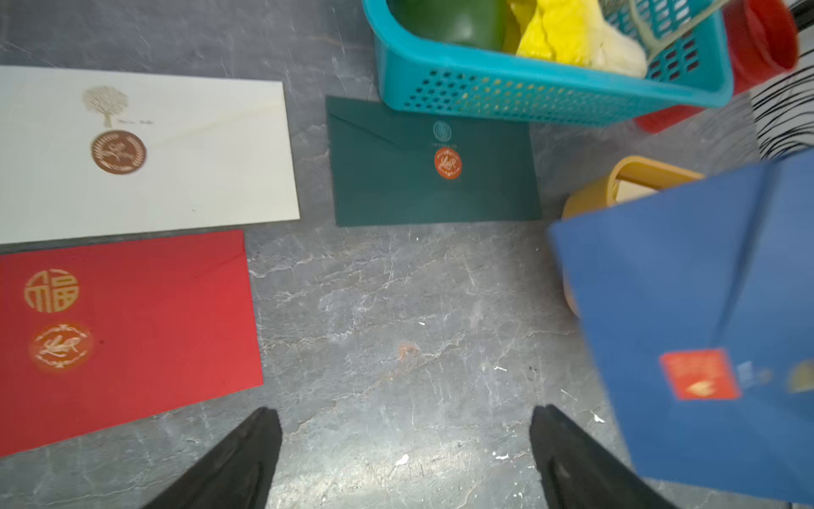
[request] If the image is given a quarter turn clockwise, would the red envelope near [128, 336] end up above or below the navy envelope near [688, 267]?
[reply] above
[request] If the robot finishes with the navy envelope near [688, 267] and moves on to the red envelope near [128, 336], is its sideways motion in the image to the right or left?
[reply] left
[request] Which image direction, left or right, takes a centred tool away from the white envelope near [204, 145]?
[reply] right
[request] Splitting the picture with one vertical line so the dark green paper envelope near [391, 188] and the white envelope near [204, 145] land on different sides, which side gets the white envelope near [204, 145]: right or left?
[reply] left
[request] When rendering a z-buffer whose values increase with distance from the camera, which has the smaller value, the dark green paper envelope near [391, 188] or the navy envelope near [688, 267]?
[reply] the navy envelope
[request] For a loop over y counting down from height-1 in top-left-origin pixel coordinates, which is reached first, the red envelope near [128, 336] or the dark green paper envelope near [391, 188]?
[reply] the red envelope
